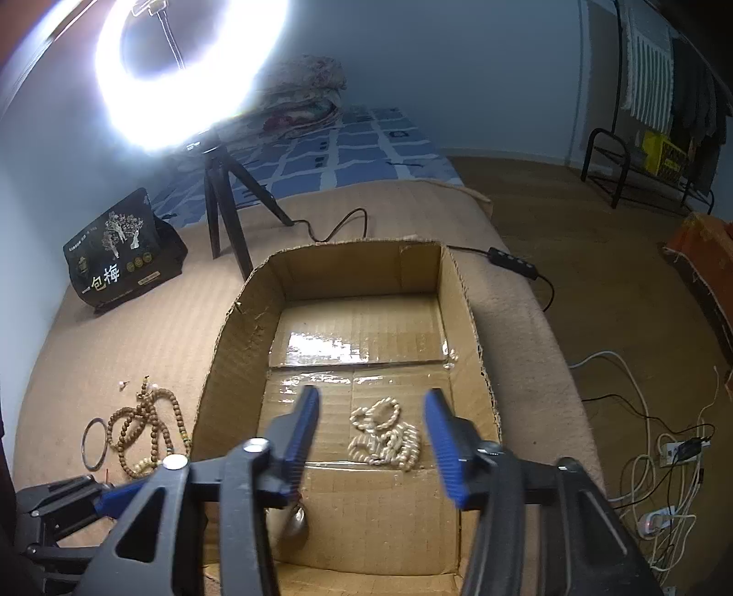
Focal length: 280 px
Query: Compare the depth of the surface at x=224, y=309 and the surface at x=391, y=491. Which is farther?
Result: The surface at x=224, y=309, by depth.
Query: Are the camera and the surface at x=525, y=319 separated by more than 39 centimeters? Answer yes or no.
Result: no
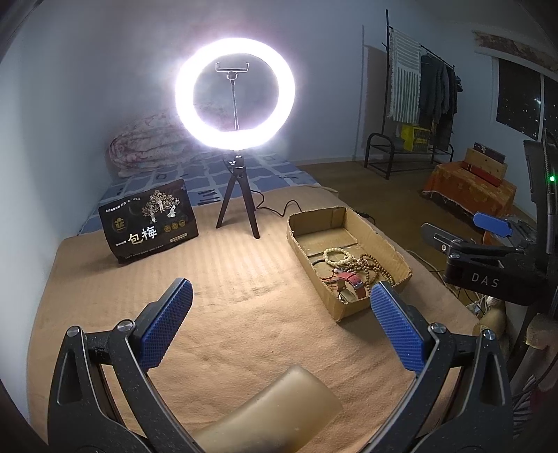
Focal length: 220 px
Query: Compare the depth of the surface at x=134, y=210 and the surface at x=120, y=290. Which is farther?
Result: The surface at x=134, y=210, by depth.
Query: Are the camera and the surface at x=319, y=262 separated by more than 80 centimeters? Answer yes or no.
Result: no
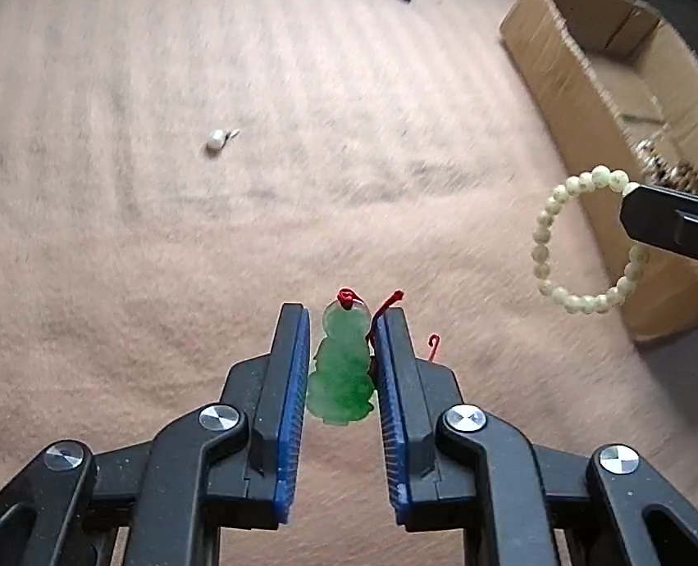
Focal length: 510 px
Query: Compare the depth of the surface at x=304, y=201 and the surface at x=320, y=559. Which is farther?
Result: The surface at x=304, y=201, by depth.
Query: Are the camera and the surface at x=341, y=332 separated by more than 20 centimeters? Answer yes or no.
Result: no
